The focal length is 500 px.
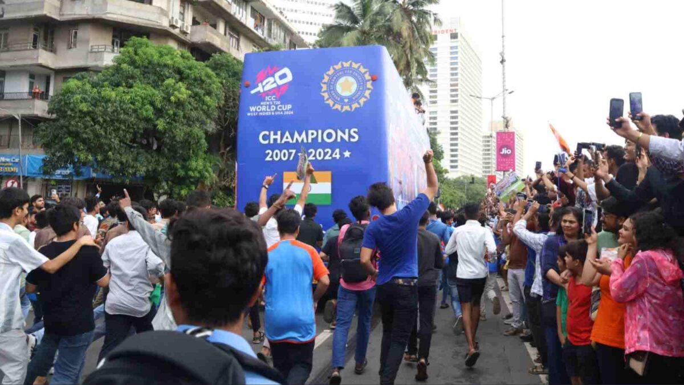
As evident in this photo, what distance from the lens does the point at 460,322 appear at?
624 centimetres

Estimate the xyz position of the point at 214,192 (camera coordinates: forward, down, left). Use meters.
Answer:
(24.73, 0.00, 6.34)

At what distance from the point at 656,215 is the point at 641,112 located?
65 centimetres

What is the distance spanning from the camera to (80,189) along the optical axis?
24.4 m

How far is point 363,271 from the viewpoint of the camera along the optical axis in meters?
5.18

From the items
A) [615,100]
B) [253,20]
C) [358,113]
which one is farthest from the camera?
[253,20]

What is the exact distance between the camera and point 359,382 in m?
4.88

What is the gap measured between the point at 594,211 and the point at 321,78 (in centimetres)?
478

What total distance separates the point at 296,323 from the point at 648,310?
2.22 meters

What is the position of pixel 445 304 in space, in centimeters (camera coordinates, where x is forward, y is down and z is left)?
(929, 210, -193)

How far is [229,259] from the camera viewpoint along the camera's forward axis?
1320 millimetres

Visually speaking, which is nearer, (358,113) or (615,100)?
(615,100)

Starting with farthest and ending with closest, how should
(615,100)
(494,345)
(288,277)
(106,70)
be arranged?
(106,70) → (494,345) → (288,277) → (615,100)

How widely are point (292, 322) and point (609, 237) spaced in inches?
95.8

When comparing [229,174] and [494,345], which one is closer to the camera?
[494,345]

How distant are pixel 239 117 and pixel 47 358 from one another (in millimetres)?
5122

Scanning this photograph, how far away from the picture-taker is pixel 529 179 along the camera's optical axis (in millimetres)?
6977

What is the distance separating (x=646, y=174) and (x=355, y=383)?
314 centimetres

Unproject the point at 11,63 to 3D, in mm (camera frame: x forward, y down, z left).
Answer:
(25266, -6573, 16808)

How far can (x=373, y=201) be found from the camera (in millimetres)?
4359

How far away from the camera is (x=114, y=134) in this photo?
63.6ft

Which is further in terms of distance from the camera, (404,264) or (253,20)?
(253,20)

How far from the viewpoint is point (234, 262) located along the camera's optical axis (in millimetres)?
1324
